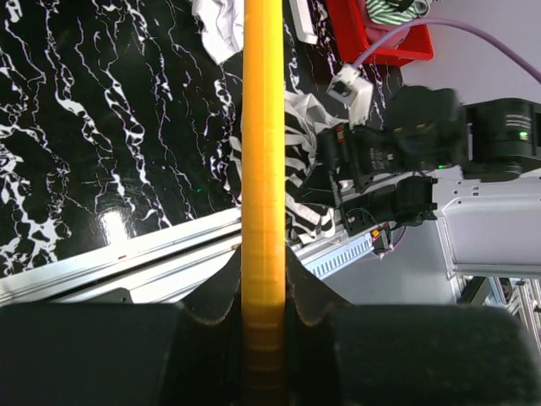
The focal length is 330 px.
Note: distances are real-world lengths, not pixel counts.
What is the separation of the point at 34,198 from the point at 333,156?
0.347 meters

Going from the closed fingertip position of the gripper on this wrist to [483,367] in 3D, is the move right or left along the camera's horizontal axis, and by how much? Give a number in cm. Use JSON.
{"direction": "right", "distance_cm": 2.2}

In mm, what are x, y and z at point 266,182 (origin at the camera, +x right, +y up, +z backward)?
(-1, 6, -82)

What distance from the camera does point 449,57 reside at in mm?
795

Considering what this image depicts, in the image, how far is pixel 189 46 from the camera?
502mm

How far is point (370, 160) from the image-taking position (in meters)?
0.419

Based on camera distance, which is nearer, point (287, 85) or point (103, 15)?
point (103, 15)

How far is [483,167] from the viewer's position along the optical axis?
0.350 m

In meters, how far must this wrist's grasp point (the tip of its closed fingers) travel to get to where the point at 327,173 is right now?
0.292

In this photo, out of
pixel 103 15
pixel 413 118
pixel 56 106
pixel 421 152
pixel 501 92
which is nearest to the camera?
pixel 413 118

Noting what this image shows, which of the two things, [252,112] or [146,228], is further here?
[146,228]

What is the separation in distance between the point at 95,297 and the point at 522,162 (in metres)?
0.494

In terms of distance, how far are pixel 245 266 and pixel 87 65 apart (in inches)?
17.51

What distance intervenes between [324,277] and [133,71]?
45.5cm

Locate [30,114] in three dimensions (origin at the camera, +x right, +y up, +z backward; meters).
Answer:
(-0.274, 0.104, -0.371)

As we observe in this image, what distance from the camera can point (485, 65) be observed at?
0.745 meters

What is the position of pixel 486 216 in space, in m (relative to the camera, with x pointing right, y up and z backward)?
(0.543, -0.027, -0.825)

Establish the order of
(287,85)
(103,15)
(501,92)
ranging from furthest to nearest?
(501,92)
(287,85)
(103,15)

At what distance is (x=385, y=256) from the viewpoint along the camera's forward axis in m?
0.730

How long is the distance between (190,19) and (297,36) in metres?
0.227

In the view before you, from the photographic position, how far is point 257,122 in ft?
0.272

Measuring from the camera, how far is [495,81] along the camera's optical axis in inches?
29.01

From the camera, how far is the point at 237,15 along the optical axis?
0.491 metres

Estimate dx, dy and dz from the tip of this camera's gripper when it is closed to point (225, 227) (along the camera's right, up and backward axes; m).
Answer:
(-0.069, -0.014, -0.356)

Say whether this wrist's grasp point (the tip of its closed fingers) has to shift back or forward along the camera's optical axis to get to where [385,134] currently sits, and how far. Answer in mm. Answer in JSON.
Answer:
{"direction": "forward", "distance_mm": 257}

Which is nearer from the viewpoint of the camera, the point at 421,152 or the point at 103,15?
the point at 421,152

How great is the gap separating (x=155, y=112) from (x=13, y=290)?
10.72 inches
